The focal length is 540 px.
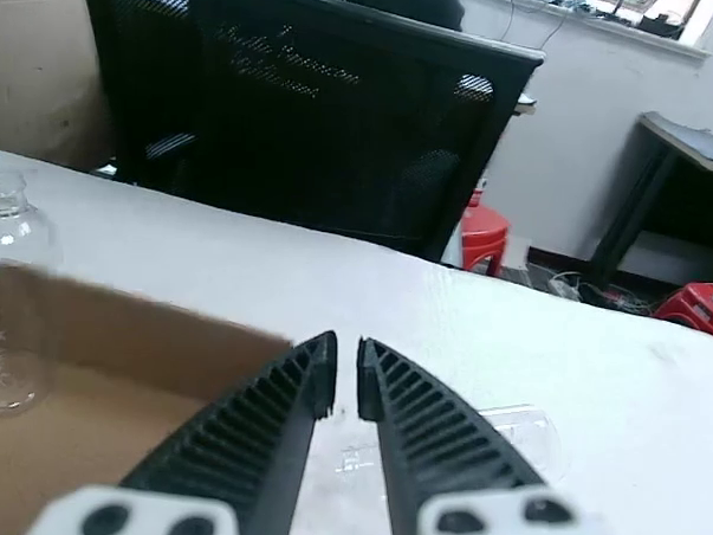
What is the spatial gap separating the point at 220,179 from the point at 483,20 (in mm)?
1274

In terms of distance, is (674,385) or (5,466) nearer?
(5,466)

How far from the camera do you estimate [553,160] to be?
68.64 inches

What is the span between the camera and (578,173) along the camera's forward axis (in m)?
1.75

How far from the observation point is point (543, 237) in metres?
1.88

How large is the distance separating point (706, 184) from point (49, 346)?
1.86 meters

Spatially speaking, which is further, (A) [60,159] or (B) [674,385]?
(A) [60,159]

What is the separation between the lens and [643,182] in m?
1.70

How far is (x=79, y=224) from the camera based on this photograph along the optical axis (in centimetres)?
41.8

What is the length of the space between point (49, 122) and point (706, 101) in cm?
174.7

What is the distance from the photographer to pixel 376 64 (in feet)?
1.69

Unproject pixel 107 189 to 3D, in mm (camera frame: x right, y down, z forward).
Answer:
(-220, -68, 472)

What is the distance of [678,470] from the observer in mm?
313

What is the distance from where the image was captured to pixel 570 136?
1698 mm

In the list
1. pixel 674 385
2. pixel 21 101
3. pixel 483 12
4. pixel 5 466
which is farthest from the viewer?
pixel 483 12

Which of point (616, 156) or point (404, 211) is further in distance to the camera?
point (616, 156)

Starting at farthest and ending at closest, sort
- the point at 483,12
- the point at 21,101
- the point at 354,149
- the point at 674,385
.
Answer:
the point at 483,12 > the point at 21,101 > the point at 354,149 > the point at 674,385

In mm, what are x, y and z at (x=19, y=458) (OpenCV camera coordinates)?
(-151, 86, 241)

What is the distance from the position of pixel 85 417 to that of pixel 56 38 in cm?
100.7

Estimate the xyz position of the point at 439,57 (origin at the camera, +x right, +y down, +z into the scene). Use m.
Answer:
(0.076, -0.193, 0.493)

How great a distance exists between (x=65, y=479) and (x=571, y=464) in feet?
0.83

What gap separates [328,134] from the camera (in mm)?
563

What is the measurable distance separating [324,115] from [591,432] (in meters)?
0.38
